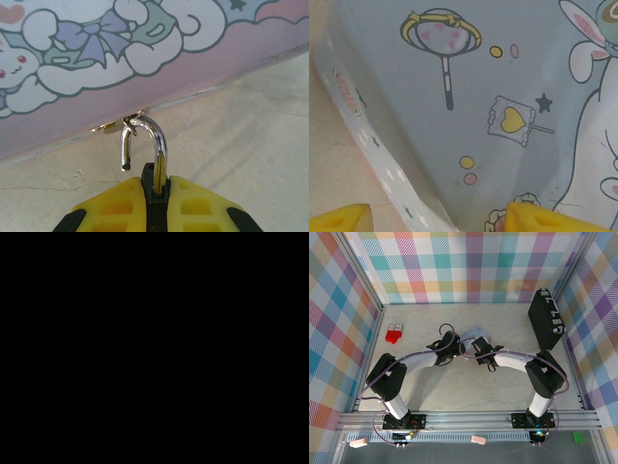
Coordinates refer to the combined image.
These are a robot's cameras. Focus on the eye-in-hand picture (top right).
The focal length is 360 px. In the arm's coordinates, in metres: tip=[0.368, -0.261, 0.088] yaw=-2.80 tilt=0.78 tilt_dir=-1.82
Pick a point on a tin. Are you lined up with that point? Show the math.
Tin: pixel (532, 78)
Spot straight below the gripper: (438, 223)
Offset right in the picture: about 0.027 m
Offset up in the picture: about 0.039 m
Picture right, in the arm's axes = (cos(yaw), sin(yaw)) = (cos(-2.80), sin(-2.80)) = (-0.942, -0.335)
Picture up, in the arm's axes = (-sin(yaw), cos(yaw)) = (0.335, -0.942)
Move = offset right * picture right + offset up * picture up = 0.027 * (-0.942, -0.335) + 0.039 * (0.335, -0.942) = (-0.012, -0.046) m
New position = tip + move = (0.368, -0.261) + (-0.012, -0.046) = (0.356, -0.307) m
Length of the move = sqrt((-0.012)^2 + (-0.046)^2) = 0.048 m
Lined up (within 0.02 m)? 0.048 >= 0.02, so no
